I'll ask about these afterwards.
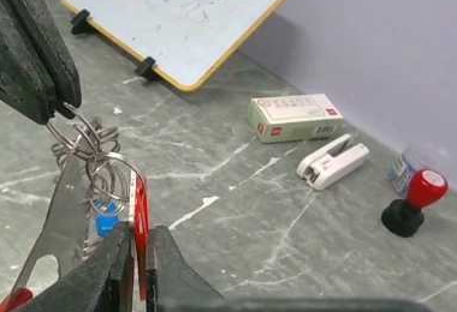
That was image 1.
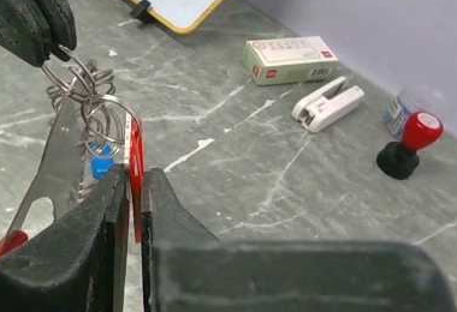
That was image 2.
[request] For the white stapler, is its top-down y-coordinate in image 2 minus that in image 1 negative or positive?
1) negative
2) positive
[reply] 1
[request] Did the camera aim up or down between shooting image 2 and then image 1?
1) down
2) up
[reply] 2
